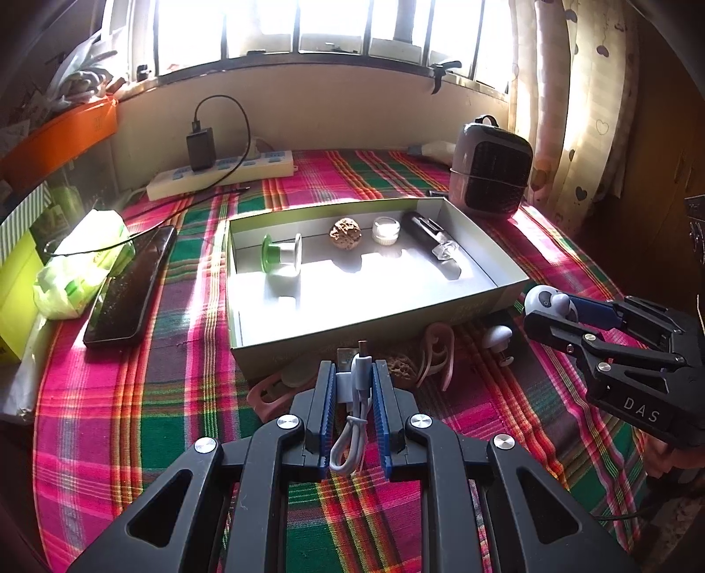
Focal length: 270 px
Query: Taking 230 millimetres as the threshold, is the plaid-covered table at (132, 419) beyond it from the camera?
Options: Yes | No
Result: No
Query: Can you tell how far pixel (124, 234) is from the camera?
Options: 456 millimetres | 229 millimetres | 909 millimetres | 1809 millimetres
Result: 229 millimetres
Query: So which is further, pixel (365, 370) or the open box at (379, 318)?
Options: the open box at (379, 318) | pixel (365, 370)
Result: the open box at (379, 318)
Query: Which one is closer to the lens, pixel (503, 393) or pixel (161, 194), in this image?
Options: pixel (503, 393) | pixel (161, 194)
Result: pixel (503, 393)
